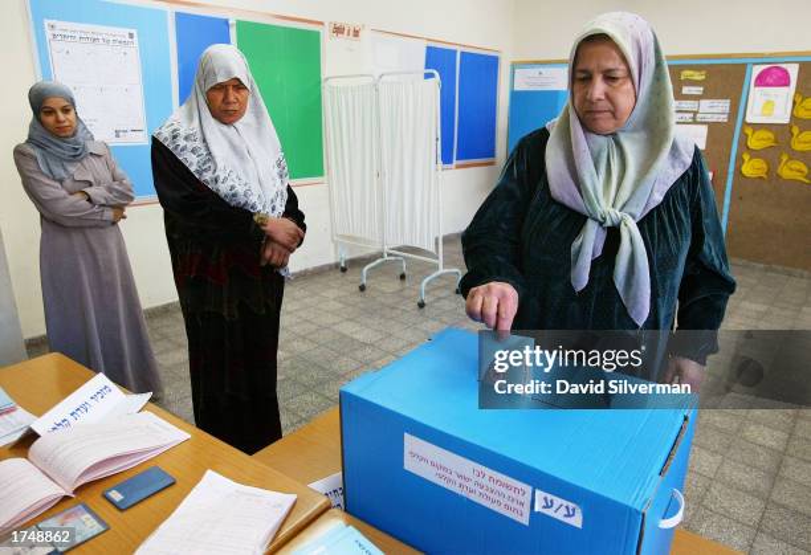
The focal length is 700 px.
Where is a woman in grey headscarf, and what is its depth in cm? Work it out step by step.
Location: (228, 243)
Edge pixels: (216, 48), (244, 449)
Apparent span = √((244 - 216)² + (449 - 48)²) = 402 px
True span ≈ 136.2 cm
Distance from the camera = focal length × true span / apparent span = 700 × 136.2 / 402 = 237.2 cm
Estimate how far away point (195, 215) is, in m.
2.266
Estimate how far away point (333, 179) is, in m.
5.587
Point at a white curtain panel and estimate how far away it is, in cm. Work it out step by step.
Location: (410, 162)
Edge pixels: (407, 81), (412, 245)
Apparent span = √((412 - 407)² + (245 - 81)²) = 164 px
True span ≈ 116.7 cm
Distance from the camera = focal length × true span / apparent span = 700 × 116.7 / 164 = 498.1 cm
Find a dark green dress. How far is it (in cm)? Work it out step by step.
Location: (551, 229)
Edge pixels: (467, 229), (734, 282)
Apparent span = √((734 - 467)² + (282 - 229)²) = 272 px
True span ≈ 65.7 cm
Distance from the camera = focal length × true span / apparent span = 700 × 65.7 / 272 = 169.1 cm
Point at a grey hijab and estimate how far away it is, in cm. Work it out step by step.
Location: (620, 163)
Edge pixels: (628, 314), (631, 15)
Apparent span = √((631 - 628)² + (314 - 15)²) = 299 px
True span ≈ 70.2 cm
Distance from the camera = focal length × true span / apparent span = 700 × 70.2 / 299 = 164.3 cm
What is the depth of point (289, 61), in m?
5.043
